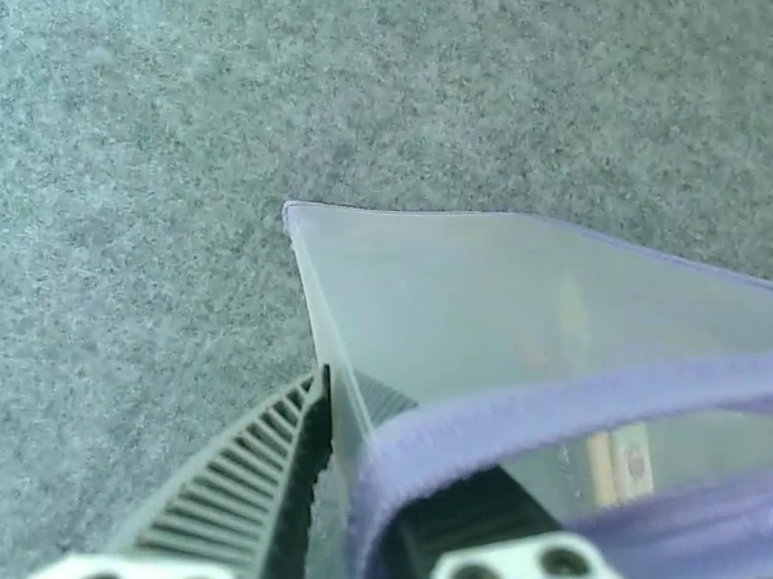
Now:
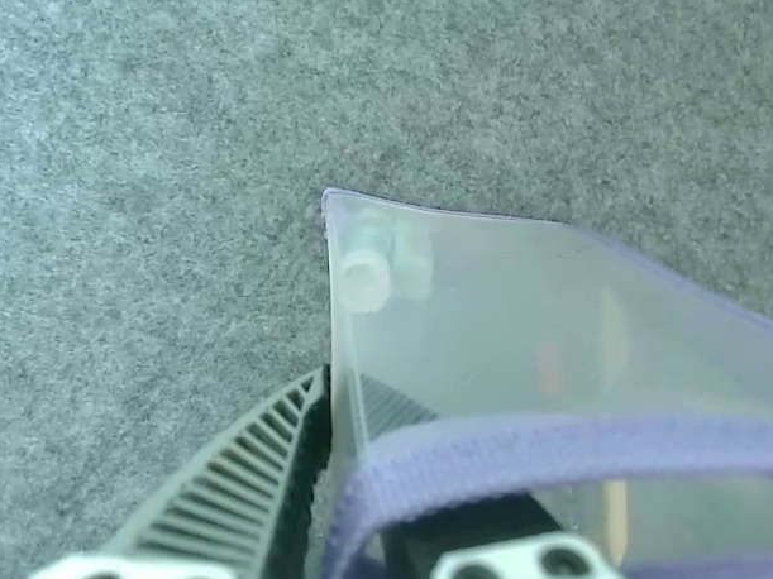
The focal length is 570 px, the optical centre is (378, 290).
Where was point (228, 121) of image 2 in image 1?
[177, 144]
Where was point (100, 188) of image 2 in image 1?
[60, 226]
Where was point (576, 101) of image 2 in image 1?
[518, 76]
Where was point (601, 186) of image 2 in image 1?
[555, 155]
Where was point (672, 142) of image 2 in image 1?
[619, 102]
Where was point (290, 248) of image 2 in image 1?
[254, 258]
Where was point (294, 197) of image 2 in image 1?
[251, 209]
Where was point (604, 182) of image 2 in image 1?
[557, 151]
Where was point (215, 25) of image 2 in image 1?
[151, 53]
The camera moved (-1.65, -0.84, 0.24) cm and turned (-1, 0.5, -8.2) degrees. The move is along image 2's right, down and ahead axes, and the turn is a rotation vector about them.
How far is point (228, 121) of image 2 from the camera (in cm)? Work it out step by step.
Match in image 1: (177, 144)
Lens distortion: small
Corrected for the turn = (177, 144) rotated by (1, -0.5, 8.2) degrees = (194, 105)
Parallax in x = 194 − 228 = -34 px
Pixels from centre = 194 − 378 = -184 px
Depth = (focal length × move right − pixels from centre × move ahead) ÷ parallax = (570 × (-1.65) − (-184) × 0.24) ÷ (-34) = (-940.5 − (-44.16)) ÷ (-34) = -896.34 ÷ (-34) = 26.4 cm
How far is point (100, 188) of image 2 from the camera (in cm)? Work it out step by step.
Match in image 1: (60, 226)
Lens distortion: small
Corrected for the turn = (60, 226) rotated by (1, -0.5, 8.2) degrees = (66, 170)
Parallax in x = 66 − 100 = -34 px
Pixels from centre = 66 − 378 = -312 px
Depth = (focal length × move right − pixels from centre × move ahead) ÷ parallax = (570 × (-1.65) − (-312) × 0.24) ÷ (-34) = (-940.5 − (-74.88)) ÷ (-34) = -865.62 ÷ (-34) = 25.5 cm
